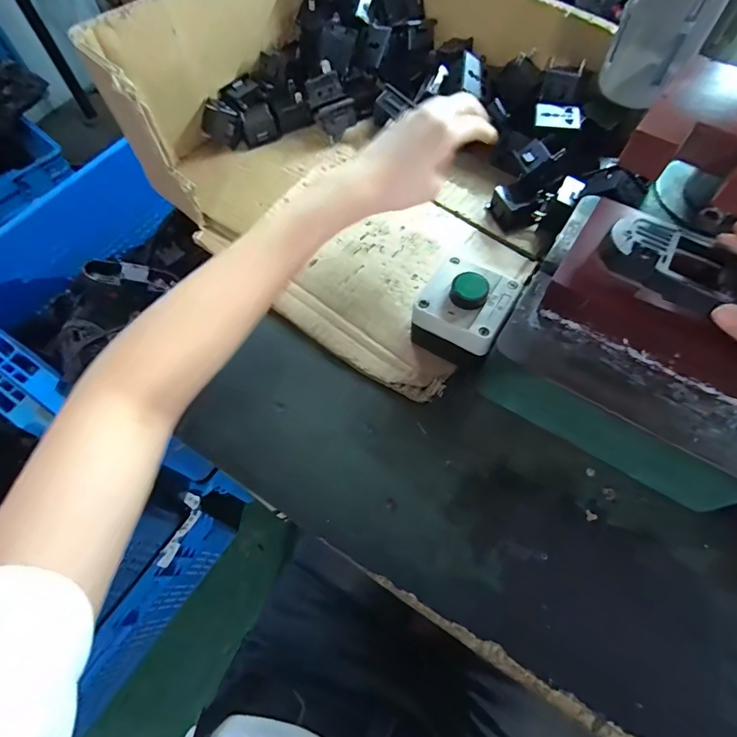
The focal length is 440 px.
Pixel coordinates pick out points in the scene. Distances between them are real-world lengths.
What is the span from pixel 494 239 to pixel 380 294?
0.444ft

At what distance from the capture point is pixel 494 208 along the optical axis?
0.443 meters

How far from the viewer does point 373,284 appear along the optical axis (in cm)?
41.4

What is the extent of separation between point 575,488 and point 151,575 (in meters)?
0.672

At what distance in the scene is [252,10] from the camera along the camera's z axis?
1.519ft

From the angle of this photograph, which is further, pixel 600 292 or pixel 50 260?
pixel 50 260

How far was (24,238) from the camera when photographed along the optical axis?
0.657 m

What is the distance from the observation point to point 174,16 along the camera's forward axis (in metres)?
0.410

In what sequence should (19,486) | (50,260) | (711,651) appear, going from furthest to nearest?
(50,260)
(711,651)
(19,486)

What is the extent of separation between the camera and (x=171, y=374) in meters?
0.281

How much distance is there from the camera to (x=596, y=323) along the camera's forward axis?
30.6cm

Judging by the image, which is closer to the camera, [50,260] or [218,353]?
[218,353]

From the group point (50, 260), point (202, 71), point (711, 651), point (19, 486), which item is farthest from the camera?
point (50, 260)

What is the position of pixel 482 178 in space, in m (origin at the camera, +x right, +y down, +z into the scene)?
(0.122, -0.203, 0.472)

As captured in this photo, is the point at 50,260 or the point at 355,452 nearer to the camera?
the point at 355,452

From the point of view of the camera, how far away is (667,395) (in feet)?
0.978

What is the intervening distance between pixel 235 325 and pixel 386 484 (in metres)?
0.161

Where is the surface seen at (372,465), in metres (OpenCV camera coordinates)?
(0.003, 0.075, 0.342)

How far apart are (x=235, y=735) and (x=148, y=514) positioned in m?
0.445

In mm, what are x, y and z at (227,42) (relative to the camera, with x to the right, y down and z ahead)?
(-148, -341, 461)

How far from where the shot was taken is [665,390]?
11.81 inches

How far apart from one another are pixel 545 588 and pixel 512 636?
39mm

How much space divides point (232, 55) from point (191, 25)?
5.4cm
